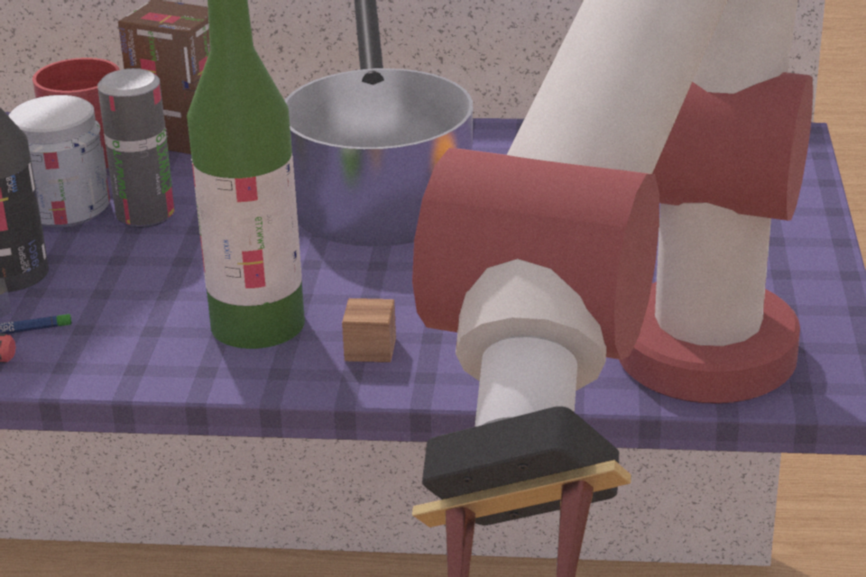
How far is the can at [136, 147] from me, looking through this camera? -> The picture puts the can at [136, 147] at a depth of 1.46 m.
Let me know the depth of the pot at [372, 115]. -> Looking through the camera, the pot at [372, 115] is about 1.58 m away.
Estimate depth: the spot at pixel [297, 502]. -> Relative to the camera, the spot at pixel [297, 502] sits at a depth of 2.17 m.
